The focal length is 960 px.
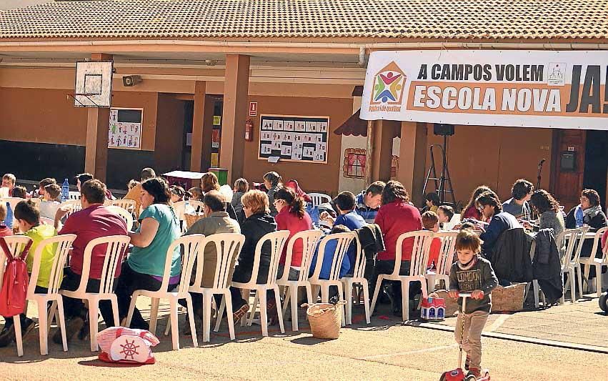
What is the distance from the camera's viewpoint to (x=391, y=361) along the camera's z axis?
23.7ft

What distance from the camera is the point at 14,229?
738cm

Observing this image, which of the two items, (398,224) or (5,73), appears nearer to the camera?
(398,224)

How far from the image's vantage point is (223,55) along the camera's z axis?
20.2 m

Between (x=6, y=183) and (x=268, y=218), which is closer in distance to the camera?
(x=268, y=218)

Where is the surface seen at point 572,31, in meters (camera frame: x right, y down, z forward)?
(4.52, -2.67, 16.08)

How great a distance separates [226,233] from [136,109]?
18004 mm

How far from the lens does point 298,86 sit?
22.5 m

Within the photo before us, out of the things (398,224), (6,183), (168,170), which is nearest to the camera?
(398,224)

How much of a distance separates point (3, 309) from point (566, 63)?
37.3ft

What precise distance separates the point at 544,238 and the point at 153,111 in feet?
53.3

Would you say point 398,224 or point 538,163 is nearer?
point 398,224

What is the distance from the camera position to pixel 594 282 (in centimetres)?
1222

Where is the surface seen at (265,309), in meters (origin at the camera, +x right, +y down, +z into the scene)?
(-0.33, 1.01, 8.13)

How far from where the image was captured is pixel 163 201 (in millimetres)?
7762

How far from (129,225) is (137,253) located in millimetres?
2110

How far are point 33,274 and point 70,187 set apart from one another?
18.9 metres

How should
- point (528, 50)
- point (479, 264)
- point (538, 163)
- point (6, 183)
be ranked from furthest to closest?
point (538, 163) → point (528, 50) → point (6, 183) → point (479, 264)

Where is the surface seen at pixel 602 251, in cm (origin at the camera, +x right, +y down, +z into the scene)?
(363, 75, 1161)

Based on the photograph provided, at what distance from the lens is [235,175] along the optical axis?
61.7 ft

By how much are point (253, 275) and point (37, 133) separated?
20.2 m

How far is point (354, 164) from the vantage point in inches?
874

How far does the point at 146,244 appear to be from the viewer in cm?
750
